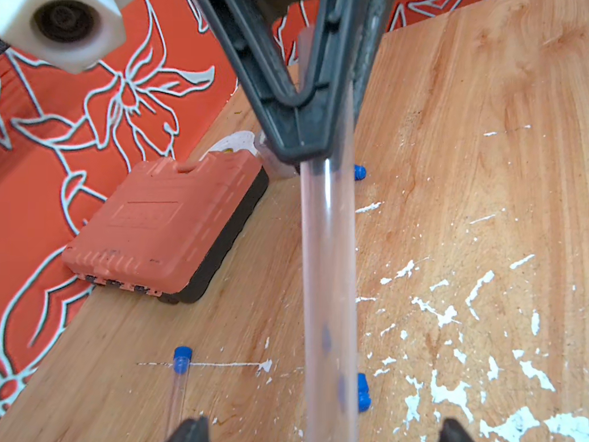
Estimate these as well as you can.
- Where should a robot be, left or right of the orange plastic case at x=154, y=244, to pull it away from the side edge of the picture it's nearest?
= right
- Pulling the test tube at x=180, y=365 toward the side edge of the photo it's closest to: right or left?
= left
